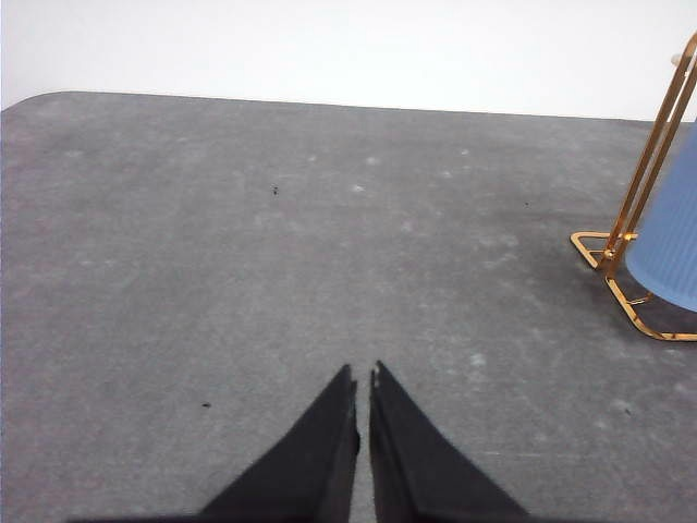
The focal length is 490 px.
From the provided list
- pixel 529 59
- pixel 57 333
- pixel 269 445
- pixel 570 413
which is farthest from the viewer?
pixel 529 59

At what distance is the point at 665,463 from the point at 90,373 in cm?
29.3

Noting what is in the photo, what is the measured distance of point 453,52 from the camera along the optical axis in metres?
0.670

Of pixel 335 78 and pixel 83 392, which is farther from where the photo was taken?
pixel 335 78

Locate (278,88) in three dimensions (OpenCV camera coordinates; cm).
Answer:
(-11.8, -24.0, 69.2)

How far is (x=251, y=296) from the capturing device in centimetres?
32.5

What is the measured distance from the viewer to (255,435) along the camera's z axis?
237 mm

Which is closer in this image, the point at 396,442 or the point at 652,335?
the point at 396,442

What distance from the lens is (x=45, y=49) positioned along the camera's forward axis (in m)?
0.661

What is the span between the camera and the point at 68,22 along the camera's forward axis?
64.4cm

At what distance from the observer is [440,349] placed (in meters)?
0.295

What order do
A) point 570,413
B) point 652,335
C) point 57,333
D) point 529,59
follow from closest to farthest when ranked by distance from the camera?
point 570,413, point 57,333, point 652,335, point 529,59

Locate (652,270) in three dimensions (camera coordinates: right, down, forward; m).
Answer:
(0.170, 0.006, 0.291)

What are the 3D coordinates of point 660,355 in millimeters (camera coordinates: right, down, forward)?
(180, 57, 300)

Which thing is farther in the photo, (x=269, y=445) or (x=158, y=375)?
(x=158, y=375)

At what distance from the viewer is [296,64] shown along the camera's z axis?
67.6 cm

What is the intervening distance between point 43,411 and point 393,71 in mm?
587

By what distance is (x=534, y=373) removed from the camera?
28.3cm

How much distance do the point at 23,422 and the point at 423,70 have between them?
61.1 centimetres

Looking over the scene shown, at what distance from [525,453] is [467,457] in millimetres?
28

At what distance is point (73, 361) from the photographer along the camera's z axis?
10.64 inches

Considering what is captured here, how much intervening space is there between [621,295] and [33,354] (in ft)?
1.210

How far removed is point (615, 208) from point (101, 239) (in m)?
0.446
